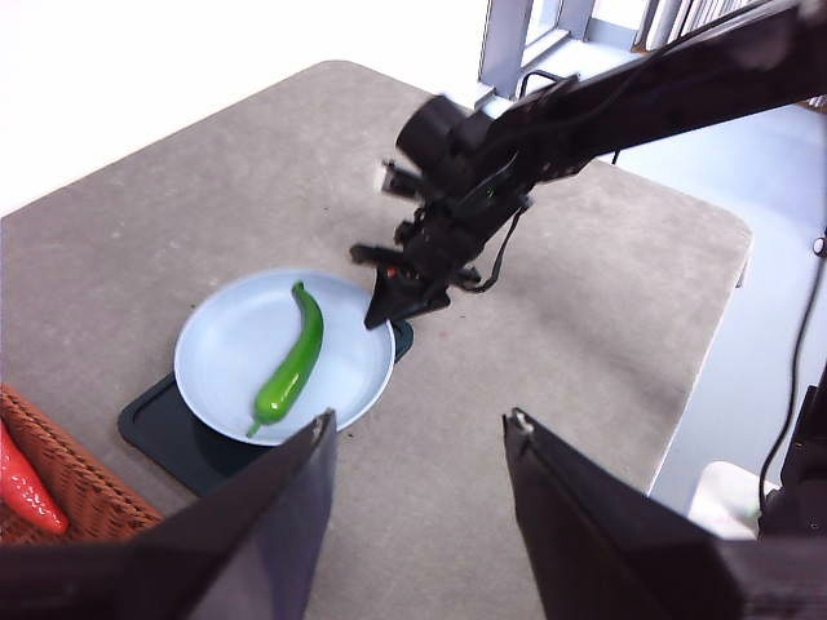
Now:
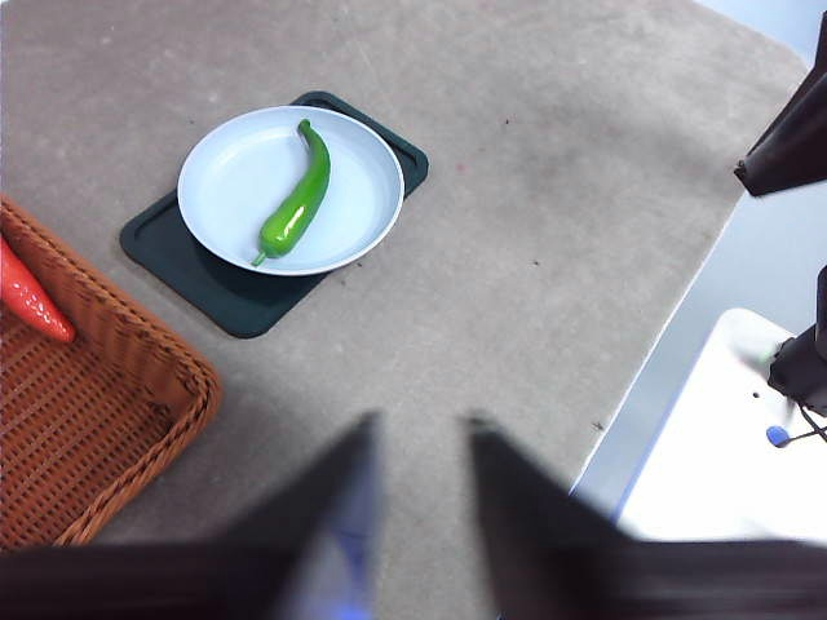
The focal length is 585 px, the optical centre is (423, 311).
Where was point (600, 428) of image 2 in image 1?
hidden
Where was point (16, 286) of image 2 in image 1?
[14, 478]
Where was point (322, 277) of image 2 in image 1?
hidden
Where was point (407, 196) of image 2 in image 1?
[396, 363]
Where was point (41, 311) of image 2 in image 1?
[37, 503]
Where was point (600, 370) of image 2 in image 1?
hidden
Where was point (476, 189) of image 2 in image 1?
[458, 354]
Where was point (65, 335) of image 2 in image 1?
[57, 526]
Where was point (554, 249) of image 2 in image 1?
[537, 410]
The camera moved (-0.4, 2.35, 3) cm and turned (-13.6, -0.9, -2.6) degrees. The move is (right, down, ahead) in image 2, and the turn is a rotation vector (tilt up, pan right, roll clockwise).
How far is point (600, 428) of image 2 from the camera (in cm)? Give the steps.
Same point in image 1: hidden, so can't triangulate
Estimated depth ≈ 48.0 cm
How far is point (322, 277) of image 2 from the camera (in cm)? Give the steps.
Same point in image 1: hidden, so can't triangulate
Estimated depth ≈ 51.9 cm
